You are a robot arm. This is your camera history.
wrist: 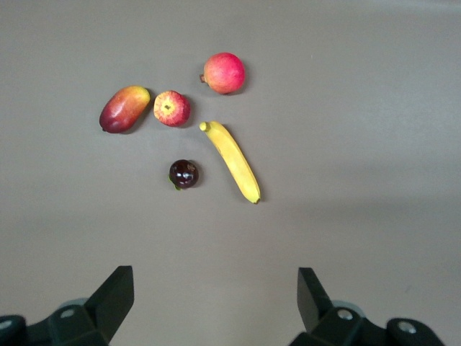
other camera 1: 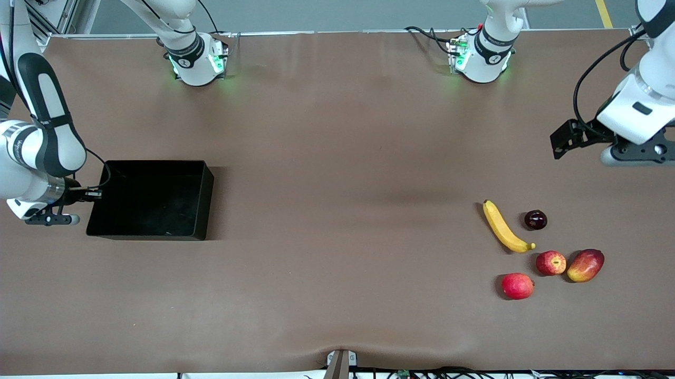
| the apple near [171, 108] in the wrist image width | 7.0 cm. |
